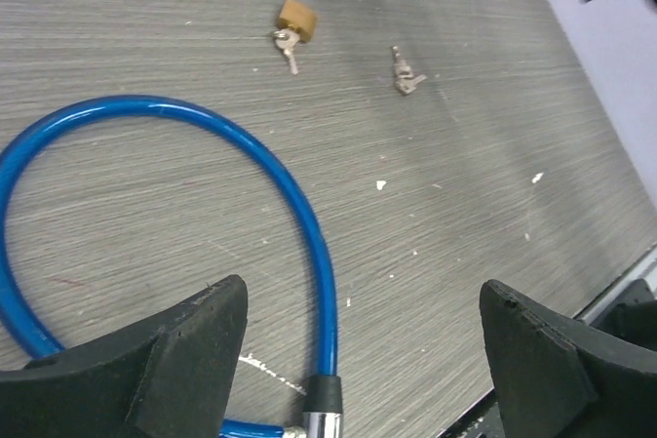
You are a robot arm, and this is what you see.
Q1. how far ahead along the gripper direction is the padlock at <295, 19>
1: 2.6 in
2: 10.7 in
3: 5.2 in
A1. 2

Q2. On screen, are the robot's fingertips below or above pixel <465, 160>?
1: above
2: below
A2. 2

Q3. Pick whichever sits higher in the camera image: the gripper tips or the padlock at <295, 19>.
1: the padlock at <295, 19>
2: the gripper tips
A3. 1

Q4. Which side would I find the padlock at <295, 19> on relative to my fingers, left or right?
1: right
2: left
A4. 2

